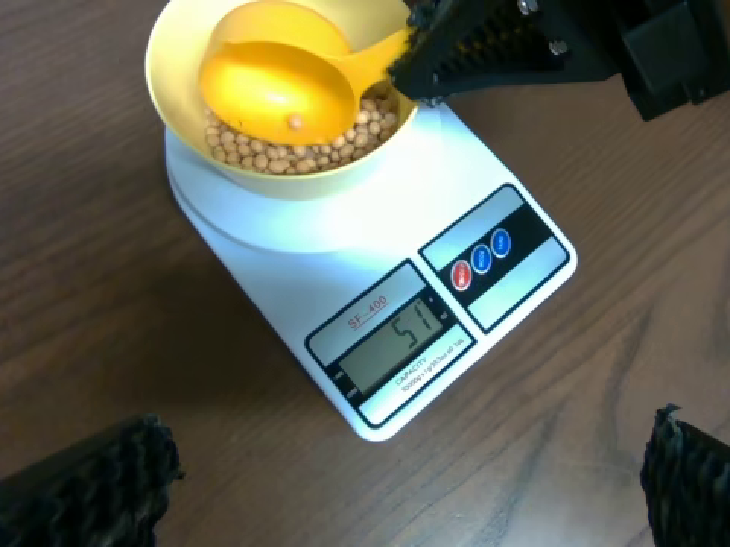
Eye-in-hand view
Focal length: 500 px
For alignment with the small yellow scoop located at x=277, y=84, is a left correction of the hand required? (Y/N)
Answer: Y
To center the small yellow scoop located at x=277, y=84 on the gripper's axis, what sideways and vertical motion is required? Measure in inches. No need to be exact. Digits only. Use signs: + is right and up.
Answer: [-2, 2]
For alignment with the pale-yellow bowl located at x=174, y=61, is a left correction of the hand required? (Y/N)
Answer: Y
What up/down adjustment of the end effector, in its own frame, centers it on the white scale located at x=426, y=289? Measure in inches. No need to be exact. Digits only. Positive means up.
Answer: -2
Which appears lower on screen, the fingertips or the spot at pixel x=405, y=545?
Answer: the spot at pixel x=405, y=545
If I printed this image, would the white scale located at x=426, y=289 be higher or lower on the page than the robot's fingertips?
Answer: higher
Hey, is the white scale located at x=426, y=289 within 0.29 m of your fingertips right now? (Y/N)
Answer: Y
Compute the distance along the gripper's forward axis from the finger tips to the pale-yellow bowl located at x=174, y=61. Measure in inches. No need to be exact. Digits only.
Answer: 6
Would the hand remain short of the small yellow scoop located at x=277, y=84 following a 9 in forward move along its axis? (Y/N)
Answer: N
